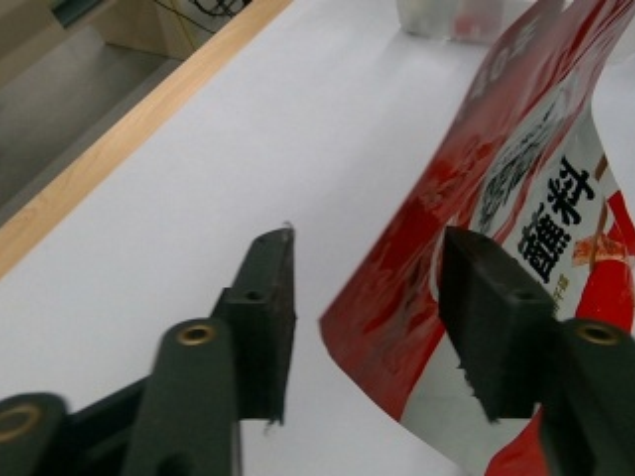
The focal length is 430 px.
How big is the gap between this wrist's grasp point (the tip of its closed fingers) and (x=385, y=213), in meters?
0.20

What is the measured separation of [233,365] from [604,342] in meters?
0.06

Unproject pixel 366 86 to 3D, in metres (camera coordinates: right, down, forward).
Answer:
(0.045, -0.139, 0.395)

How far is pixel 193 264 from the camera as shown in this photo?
1.046 ft

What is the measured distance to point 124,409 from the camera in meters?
0.07

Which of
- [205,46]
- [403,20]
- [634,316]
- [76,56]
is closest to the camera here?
[634,316]

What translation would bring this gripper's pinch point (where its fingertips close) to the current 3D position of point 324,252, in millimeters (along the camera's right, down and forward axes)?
(-6, 3, 187)

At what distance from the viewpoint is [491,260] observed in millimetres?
88

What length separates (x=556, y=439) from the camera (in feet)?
0.22

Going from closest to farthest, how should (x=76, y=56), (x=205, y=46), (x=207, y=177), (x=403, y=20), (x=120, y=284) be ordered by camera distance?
(x=120, y=284) → (x=207, y=177) → (x=403, y=20) → (x=205, y=46) → (x=76, y=56)

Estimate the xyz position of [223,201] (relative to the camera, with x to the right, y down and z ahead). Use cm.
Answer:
(-7.6, -3.0, 34.9)

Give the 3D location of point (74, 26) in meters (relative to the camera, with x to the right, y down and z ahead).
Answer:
(-0.718, -0.625, 1.273)

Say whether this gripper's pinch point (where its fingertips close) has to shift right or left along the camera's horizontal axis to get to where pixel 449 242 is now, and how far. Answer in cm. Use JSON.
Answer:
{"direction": "right", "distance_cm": 2.0}

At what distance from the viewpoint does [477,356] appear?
0.09m

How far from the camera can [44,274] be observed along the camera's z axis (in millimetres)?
344

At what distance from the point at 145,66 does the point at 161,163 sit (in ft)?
5.02

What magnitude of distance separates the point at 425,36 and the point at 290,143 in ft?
0.59

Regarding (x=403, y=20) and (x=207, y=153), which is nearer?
(x=207, y=153)

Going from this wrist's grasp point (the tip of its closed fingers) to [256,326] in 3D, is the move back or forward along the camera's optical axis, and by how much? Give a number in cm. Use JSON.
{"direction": "back", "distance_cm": 3.9}

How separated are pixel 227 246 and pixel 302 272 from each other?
6.5 centimetres

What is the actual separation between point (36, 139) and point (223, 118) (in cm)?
148.3

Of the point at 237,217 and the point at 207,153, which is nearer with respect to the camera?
the point at 237,217

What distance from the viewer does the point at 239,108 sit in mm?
416

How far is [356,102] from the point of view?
15.17 inches

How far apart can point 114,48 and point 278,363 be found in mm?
2115

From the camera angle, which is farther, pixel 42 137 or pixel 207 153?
pixel 42 137

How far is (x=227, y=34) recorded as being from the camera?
0.54 metres
